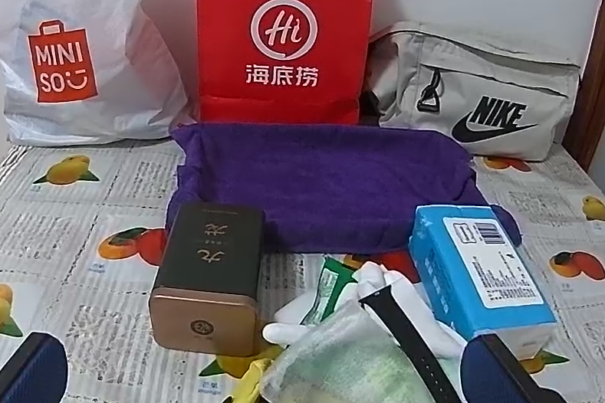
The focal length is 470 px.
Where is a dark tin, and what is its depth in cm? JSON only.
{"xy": [208, 276], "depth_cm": 35.0}
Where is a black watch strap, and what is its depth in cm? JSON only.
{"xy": [423, 364], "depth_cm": 29.5}
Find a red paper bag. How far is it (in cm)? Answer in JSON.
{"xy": [284, 31], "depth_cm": 58.2}
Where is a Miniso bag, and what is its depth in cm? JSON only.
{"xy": [73, 38], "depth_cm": 49.3}
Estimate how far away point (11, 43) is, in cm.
51.6
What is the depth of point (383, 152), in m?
0.63
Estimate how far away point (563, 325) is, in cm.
39.9
